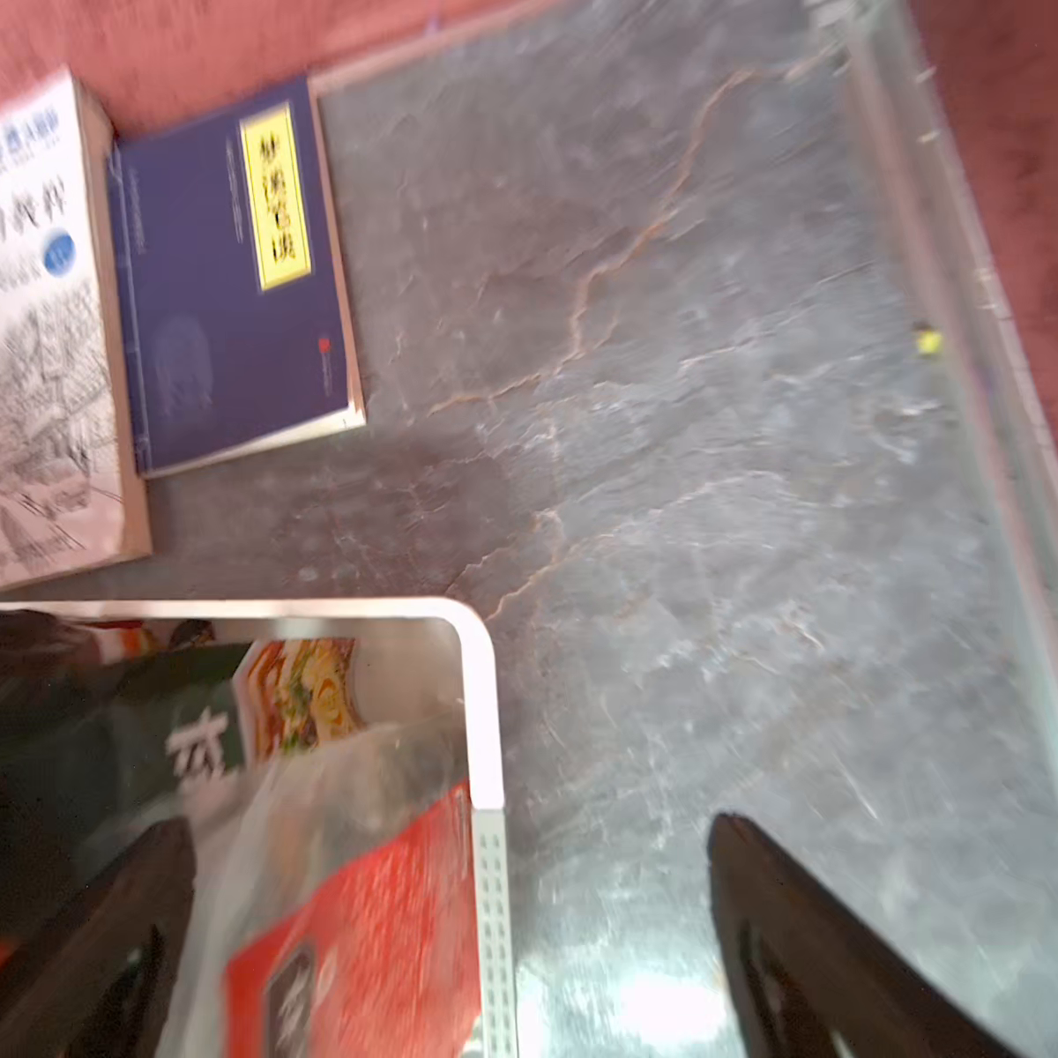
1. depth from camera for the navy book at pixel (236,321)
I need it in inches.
12.4 inches or so.
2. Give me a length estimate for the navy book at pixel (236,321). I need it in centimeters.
I'd say 18.3 centimeters.
